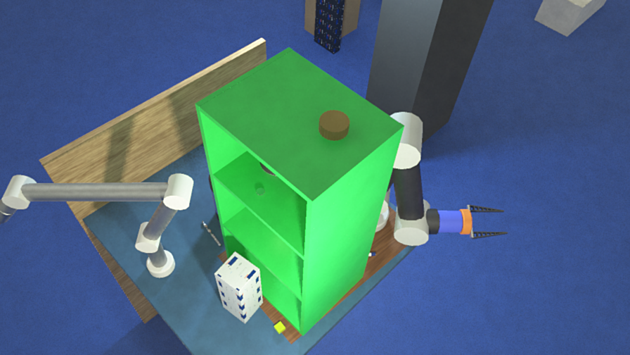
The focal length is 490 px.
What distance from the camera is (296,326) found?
1.31 m

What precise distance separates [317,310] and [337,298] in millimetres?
103

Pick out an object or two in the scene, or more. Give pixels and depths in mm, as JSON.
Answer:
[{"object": "box", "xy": [240, 287], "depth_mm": 1158}, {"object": "cap", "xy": [334, 125], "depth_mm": 869}]

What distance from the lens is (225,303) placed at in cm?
129.9

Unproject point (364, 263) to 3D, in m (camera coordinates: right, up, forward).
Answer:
(0.134, -0.232, 1.326)

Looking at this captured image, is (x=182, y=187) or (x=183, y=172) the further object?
(x=183, y=172)

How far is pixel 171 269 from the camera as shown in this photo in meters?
1.38

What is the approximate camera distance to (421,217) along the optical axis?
1.38 m

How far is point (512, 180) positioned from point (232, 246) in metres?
1.93

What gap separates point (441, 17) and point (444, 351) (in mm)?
1427

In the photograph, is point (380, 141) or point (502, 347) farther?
point (502, 347)

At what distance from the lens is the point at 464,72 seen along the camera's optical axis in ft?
8.70

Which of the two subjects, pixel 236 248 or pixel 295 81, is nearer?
pixel 295 81

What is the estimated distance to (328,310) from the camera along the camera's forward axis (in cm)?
133.8

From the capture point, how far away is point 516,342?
86.18 inches

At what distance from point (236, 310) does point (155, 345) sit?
1.03m

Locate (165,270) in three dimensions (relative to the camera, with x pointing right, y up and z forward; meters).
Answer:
(-0.416, -0.260, 1.364)

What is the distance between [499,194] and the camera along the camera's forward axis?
2.68 metres
